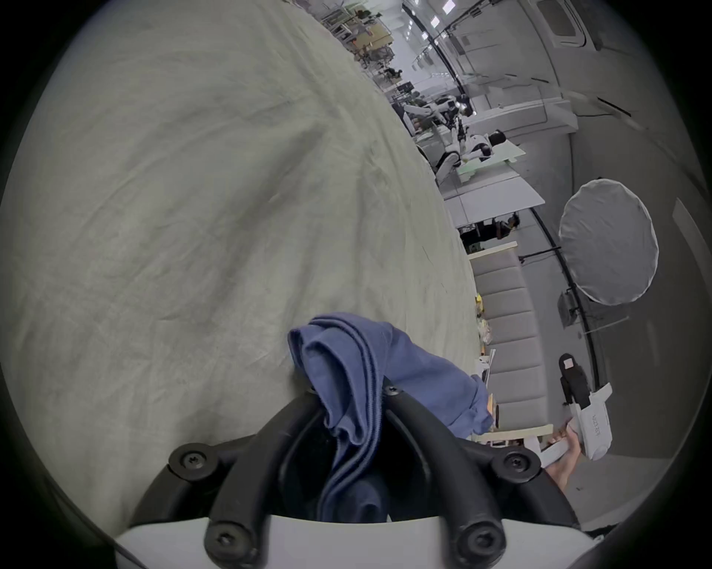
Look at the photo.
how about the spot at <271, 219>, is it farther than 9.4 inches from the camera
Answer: No
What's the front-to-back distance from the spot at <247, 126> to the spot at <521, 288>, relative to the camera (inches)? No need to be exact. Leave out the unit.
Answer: 35
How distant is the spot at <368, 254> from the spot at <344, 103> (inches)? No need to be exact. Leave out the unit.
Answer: 12
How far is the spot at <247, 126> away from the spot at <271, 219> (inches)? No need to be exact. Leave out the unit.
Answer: 3
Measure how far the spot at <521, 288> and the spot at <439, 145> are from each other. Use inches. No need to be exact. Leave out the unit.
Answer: 136
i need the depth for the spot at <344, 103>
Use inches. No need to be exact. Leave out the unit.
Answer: 12
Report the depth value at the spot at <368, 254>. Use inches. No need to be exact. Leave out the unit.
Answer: 9
